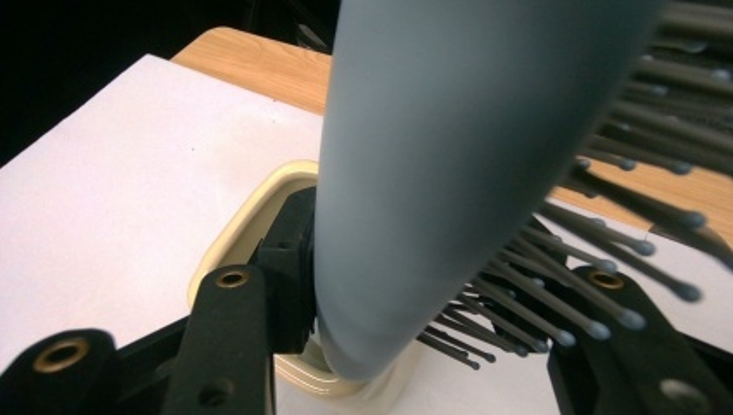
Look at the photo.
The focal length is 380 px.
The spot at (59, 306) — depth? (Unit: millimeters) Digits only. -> 266
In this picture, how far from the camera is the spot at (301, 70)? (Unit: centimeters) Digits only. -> 41.6
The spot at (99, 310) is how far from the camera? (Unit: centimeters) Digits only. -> 26.1
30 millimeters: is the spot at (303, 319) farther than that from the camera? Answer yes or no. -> Yes
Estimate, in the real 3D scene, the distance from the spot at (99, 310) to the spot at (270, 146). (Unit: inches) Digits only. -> 7.0
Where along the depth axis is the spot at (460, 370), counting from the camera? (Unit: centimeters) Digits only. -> 21.2
